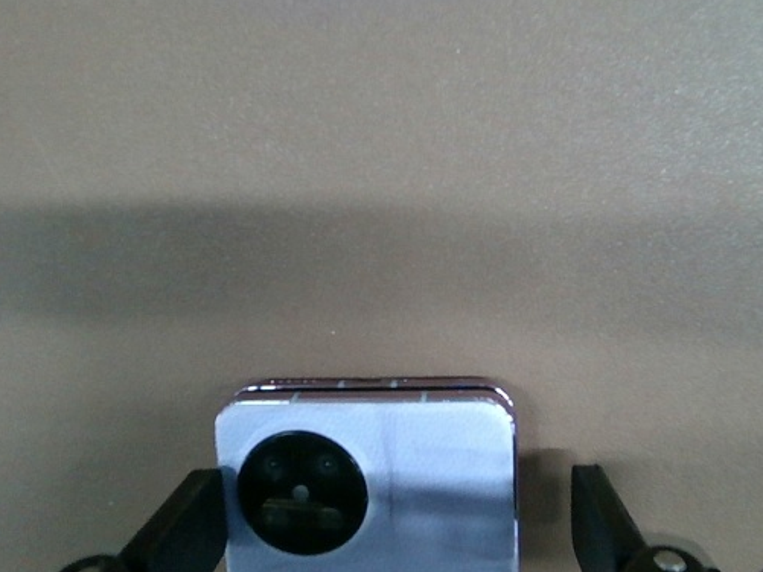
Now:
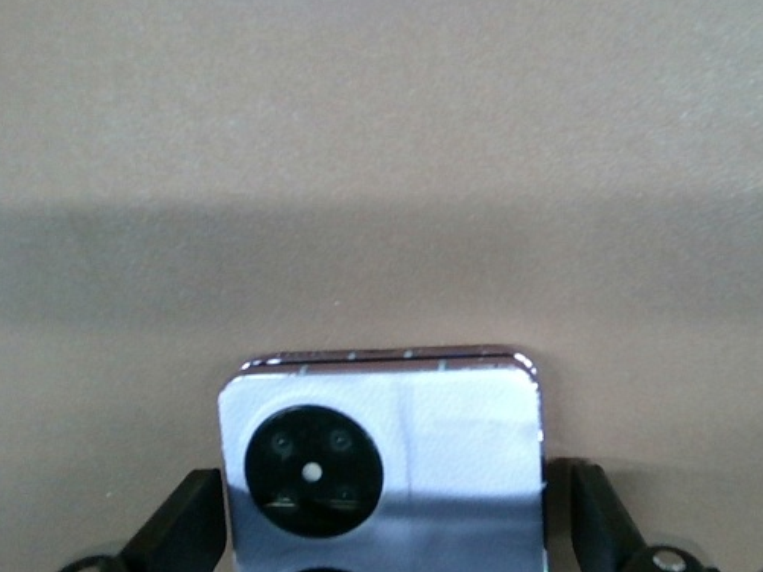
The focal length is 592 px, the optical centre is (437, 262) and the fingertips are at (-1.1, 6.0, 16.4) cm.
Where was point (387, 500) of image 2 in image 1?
[370, 521]
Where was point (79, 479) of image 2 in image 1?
[82, 484]
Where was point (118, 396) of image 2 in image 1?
[121, 397]
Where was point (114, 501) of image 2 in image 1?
[116, 501]
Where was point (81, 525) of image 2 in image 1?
[82, 525]
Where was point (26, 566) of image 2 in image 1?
[27, 566]
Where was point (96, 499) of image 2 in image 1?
[98, 499]
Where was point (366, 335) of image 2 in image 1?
[356, 357]
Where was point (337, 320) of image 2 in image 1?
[328, 339]
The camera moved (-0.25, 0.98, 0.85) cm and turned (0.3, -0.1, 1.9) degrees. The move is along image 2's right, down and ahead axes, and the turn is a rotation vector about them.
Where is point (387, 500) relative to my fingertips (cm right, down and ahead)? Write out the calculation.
Match in image 1: (370, 521)
Lens distortion: small
Corrected for the turn = (370, 521) rotated by (-0.3, 0.1, -1.9) degrees = (380, 527)
Disparity in y = 527 - 500 = 27 px
Pixels from centre = 527 - 262 = 265 px
Depth = (focal length * move down - pixels from centre * move ahead) / disparity = (592 * 0.98 - 265 * 0.85) / 27 = (580.16 - 225.25) / 27 = 354.91 / 27 = 13.1 cm
Right of the camera = (x - centre x) * depth / focal length = (387 - 437) * 13.1 / 592 = -1.1 cm
Down from the camera = (y - centre y) * depth / focal length = (500 - 262) * 13.1 / 592 = 5.3 cm
Offset = (right, down, depth) - fingertips = (-1.1, 5.3, 13.1) - (-1.1, 6.0, 16.4) = (0.0, -0.7, -3.3) cm
Between the fingers? maybe
